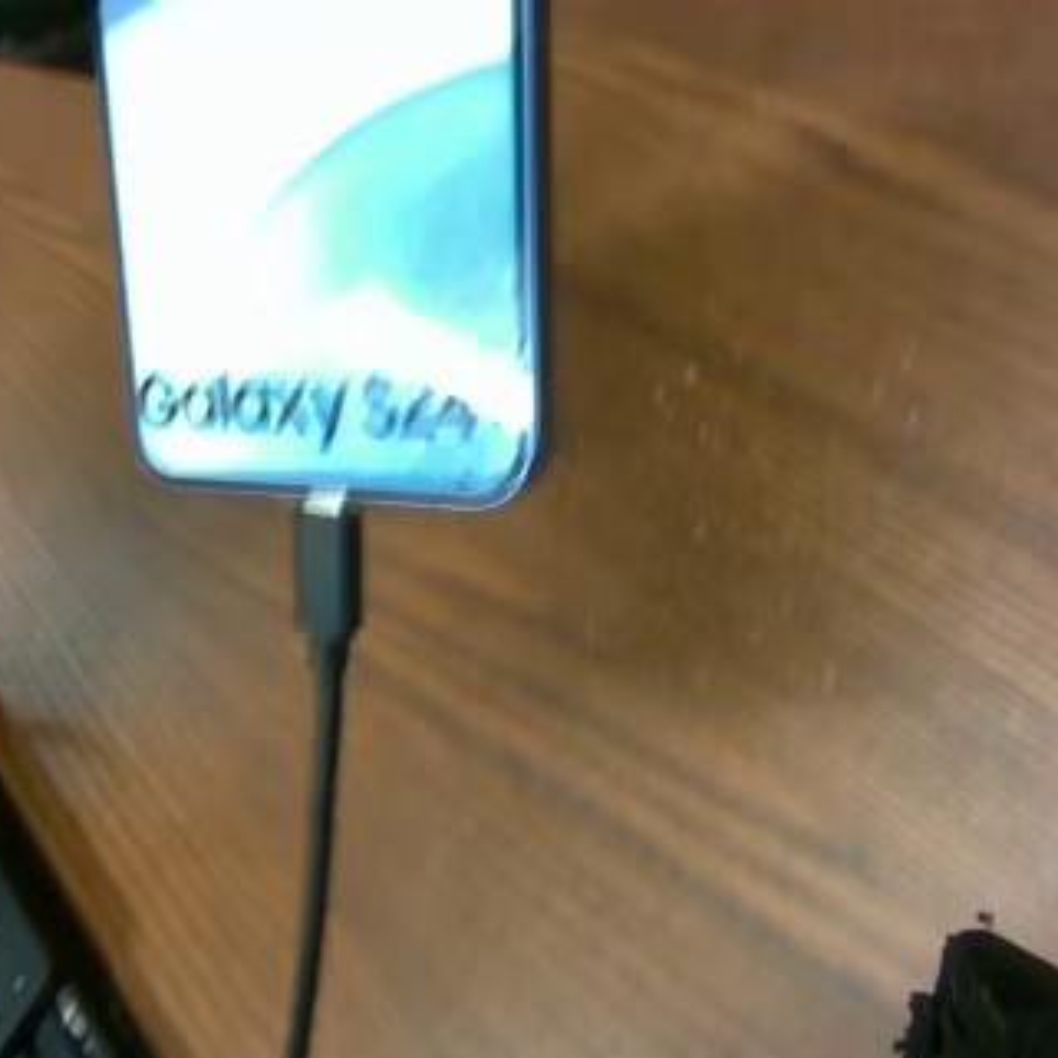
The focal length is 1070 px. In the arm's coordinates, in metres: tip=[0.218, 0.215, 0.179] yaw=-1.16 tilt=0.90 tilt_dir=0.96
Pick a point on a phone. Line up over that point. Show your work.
Phone: at (327, 120)
Where the gripper would land: (868, 946)
Offset right in the image ≈ -0.021 m
Offset up in the image ≈ 0.108 m
Image right, in the arm's axes = (cos(yaw), sin(yaw)) = (cos(-1.16), sin(-1.16)) = (0.399, -0.917)
Image up, in the arm's axes = (-sin(yaw), cos(yaw)) = (0.917, 0.399)
Move = offset right · image right + offset up · image up = -0.021 · (0.399, -0.917) + 0.108 · (0.917, 0.399) = (0.091, 0.062) m
Target = tip + move = (0.218, 0.215) + (0.091, 0.062) = (0.309, 0.277) m
Distance to move = √(0.091² + 0.062²) = 0.110 m
Lined up already (within 0.02 m)? 0.110 ≥ 0.02, so no
